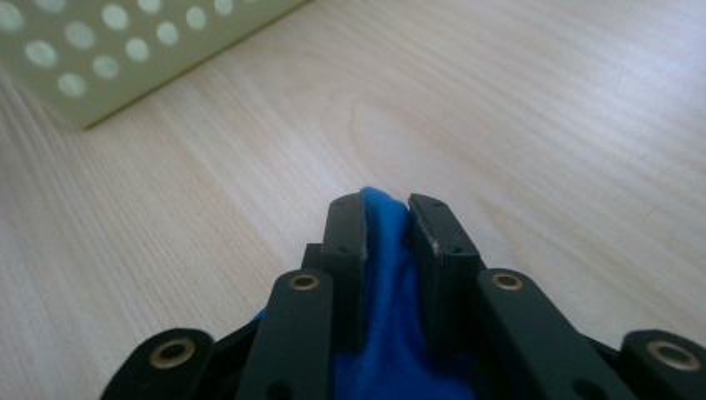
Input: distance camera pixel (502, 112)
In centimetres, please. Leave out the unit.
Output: 16
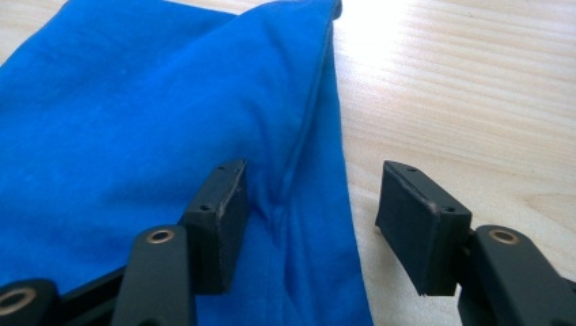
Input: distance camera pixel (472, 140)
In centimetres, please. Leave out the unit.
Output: 13
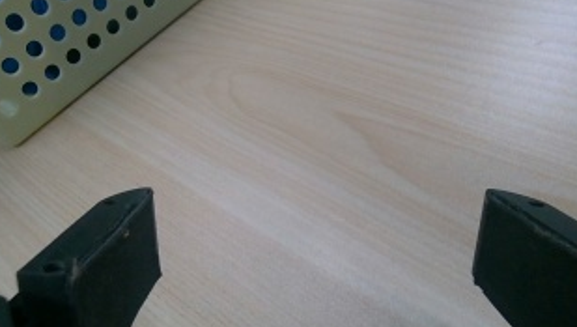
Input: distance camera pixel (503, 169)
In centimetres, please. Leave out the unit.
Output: 16
